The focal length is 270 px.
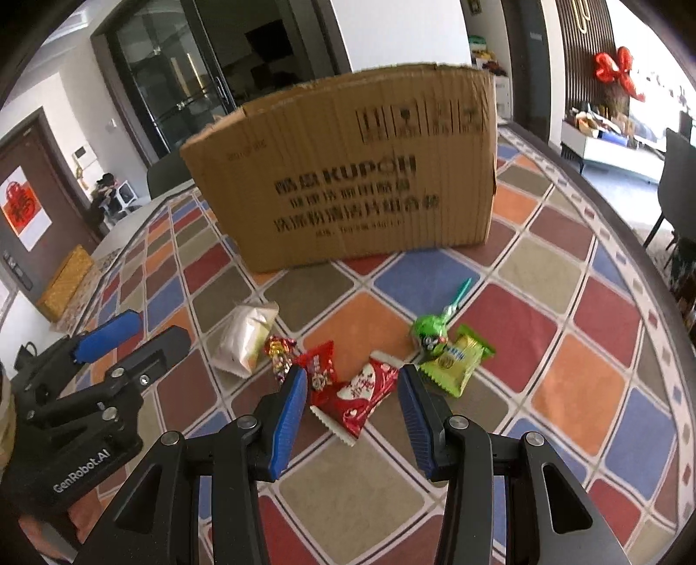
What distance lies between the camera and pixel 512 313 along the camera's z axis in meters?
0.17

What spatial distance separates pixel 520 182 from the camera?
271 mm

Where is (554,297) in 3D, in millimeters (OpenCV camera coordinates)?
(161, -2, 169)

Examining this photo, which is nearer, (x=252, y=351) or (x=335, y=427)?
(x=335, y=427)

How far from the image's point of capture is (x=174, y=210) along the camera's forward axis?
52.6cm

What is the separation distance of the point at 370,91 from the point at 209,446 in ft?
0.61

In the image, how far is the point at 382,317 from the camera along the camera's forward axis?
19.9 cm

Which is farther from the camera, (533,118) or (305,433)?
(533,118)

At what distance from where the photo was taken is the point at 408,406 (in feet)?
0.31

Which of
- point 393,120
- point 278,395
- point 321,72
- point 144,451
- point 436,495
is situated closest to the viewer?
point 278,395

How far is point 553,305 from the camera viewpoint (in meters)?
0.17

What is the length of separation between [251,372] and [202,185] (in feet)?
0.50

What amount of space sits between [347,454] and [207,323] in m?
0.19

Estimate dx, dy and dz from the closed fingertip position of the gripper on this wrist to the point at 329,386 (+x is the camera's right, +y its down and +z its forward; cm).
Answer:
(-1.5, 1.8, 3.1)

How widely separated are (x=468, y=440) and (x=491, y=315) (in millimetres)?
134

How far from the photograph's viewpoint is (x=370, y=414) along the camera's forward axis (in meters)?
0.15

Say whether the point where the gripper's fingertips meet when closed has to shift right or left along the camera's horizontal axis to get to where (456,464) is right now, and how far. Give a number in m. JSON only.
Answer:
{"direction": "right", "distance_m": 0.028}

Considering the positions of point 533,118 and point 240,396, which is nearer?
point 240,396

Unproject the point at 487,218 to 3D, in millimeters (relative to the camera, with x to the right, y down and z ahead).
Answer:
(111, -66, 193)

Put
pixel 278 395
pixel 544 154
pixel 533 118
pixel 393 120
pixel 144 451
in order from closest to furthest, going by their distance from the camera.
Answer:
1. pixel 278 395
2. pixel 393 120
3. pixel 144 451
4. pixel 544 154
5. pixel 533 118

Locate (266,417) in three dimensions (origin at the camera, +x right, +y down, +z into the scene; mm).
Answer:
(-29, 39, 81)

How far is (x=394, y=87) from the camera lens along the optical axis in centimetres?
12.0

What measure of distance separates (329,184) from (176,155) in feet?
3.11

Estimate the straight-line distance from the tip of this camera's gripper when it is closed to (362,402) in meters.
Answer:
0.03

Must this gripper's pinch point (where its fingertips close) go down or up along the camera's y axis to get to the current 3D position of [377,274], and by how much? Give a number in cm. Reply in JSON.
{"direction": "up", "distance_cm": 5.7}

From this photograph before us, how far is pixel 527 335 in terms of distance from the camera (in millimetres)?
159

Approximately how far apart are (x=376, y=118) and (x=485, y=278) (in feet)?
0.48
